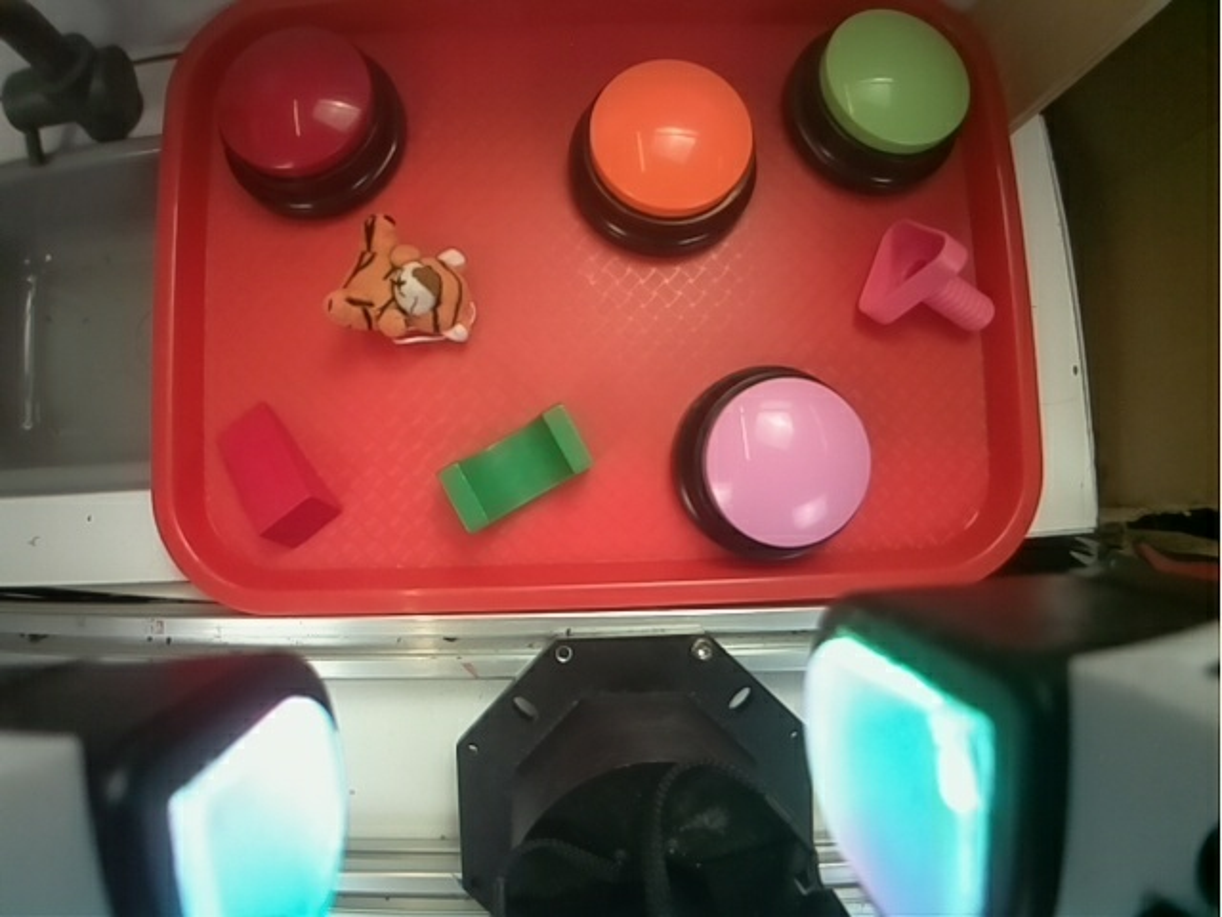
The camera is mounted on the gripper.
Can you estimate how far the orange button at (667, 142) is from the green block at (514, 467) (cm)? 15.5 centimeters
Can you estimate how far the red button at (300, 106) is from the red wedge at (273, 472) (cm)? 15.9 centimeters
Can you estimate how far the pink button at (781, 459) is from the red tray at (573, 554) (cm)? 10.2 centimeters
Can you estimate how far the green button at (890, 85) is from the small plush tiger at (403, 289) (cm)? 24.0 centimeters
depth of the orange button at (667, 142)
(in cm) 26.6 centimeters
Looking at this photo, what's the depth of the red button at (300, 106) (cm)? 26.0 centimeters
